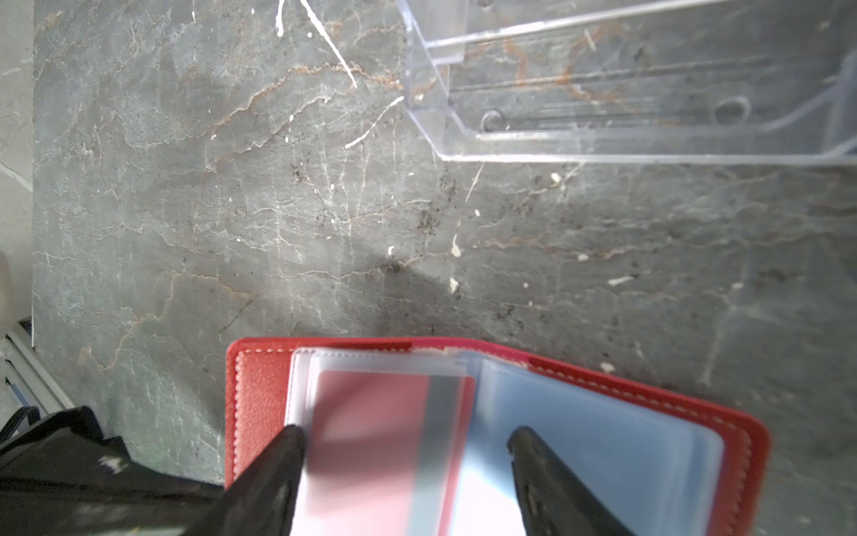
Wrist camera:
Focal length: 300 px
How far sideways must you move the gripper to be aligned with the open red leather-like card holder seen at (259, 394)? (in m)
left: 0.045 metres

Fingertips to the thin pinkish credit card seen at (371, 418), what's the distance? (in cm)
2.0 centimetres

